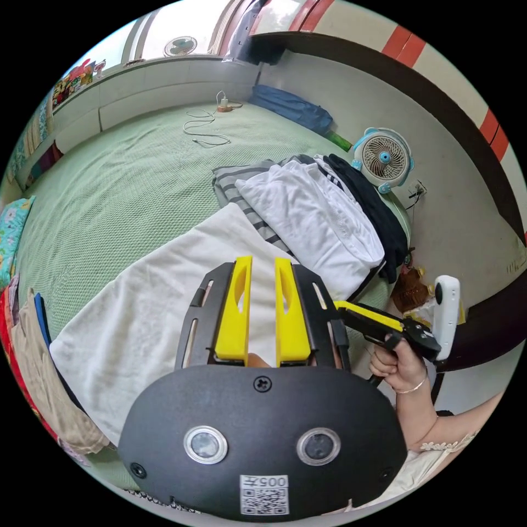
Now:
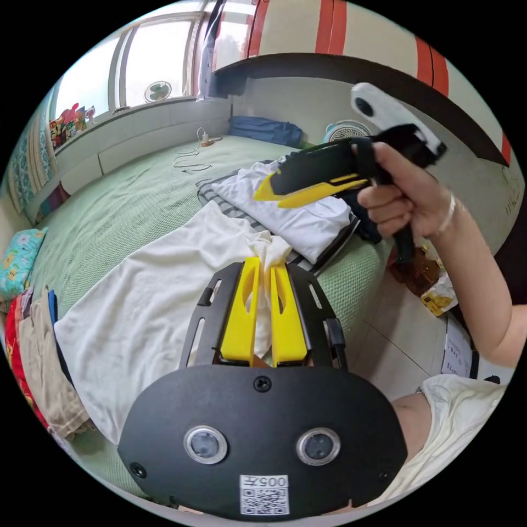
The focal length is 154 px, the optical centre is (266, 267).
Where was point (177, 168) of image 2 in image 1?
[187, 135]
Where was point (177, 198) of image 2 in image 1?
[186, 184]
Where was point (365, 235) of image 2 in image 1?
[384, 273]
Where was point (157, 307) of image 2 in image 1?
[170, 345]
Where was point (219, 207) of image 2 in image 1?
[246, 218]
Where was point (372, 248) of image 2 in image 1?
[385, 286]
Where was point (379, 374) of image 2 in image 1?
hidden
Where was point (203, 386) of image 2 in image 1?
on the gripper
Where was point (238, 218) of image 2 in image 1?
[269, 241]
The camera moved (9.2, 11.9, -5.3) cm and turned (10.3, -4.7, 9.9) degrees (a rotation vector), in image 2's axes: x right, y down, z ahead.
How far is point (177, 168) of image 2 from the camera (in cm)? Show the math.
In image 1: (187, 135)
Lens distortion: too large to triangulate
Estimated depth ≈ 67.7 cm
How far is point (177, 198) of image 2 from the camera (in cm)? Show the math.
In image 1: (186, 184)
Lens distortion: too large to triangulate
Estimated depth ≈ 45.9 cm
